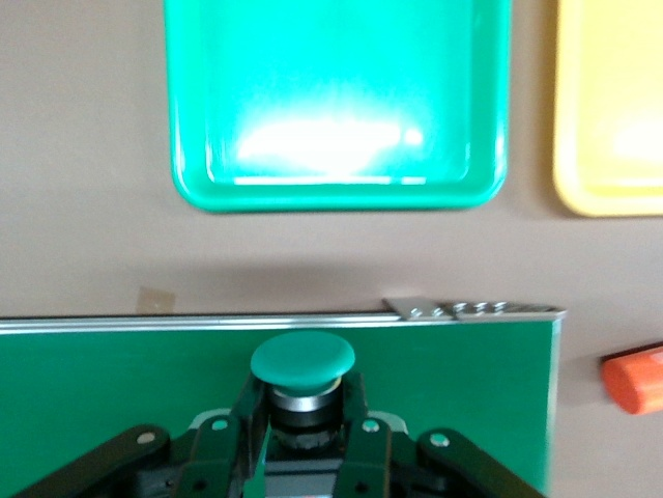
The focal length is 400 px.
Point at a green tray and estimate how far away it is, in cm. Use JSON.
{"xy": [312, 104], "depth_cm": 31.7}
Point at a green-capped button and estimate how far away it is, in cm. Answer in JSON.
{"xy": [300, 362], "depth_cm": 14.8}
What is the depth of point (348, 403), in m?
0.13
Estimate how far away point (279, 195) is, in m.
0.30
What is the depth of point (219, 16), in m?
0.31
